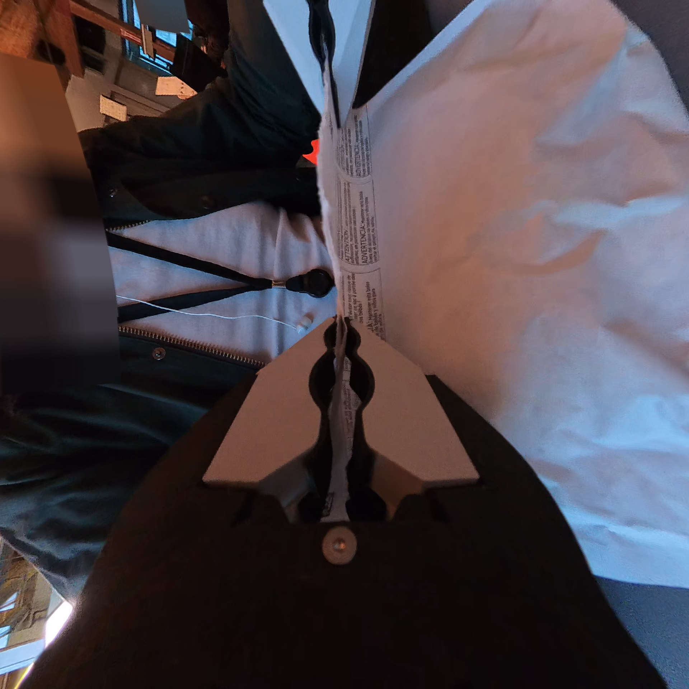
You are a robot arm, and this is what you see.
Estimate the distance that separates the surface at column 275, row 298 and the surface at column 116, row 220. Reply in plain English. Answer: Approximately 17 cm.
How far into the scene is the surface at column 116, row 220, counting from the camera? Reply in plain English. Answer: 28 cm.
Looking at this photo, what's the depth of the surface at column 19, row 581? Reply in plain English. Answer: Roughly 313 cm.
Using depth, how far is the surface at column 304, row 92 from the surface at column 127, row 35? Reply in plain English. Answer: That's roughly 722 cm.
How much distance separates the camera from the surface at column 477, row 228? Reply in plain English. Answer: Roughly 15 cm.
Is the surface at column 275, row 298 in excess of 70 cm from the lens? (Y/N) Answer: N.
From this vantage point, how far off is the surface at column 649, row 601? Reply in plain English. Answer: It's roughly 10 cm from the lens.
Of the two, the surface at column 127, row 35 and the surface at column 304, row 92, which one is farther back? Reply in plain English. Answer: The surface at column 127, row 35 is the more distant one.
